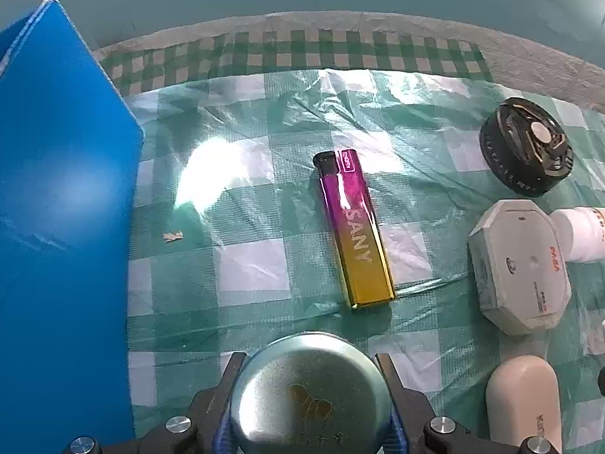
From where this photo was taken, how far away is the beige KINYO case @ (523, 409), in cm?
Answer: 11.7
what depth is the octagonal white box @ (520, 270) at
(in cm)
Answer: 13.6
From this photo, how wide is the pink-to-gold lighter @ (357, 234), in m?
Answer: 0.021
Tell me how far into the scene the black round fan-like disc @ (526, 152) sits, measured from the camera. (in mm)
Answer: 144
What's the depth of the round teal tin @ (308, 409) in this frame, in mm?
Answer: 81
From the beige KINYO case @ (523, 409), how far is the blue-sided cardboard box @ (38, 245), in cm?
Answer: 20.3
